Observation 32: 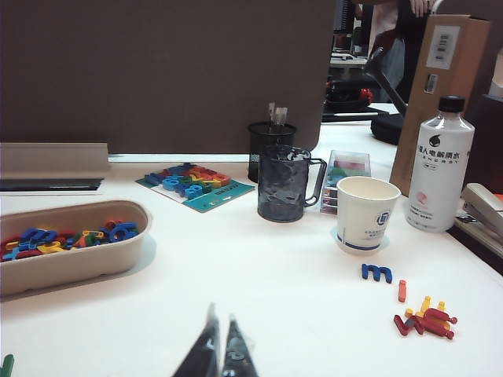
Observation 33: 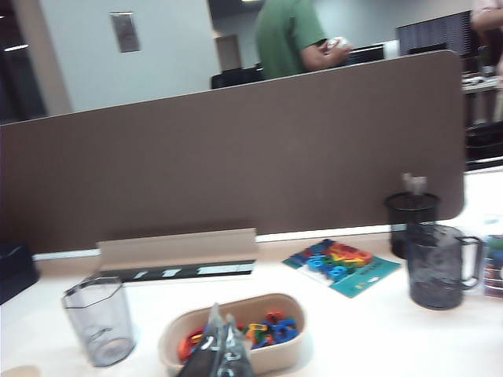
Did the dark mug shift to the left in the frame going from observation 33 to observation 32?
yes
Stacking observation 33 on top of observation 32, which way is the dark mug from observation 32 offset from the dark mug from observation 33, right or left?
left
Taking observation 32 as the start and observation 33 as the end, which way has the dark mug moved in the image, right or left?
right
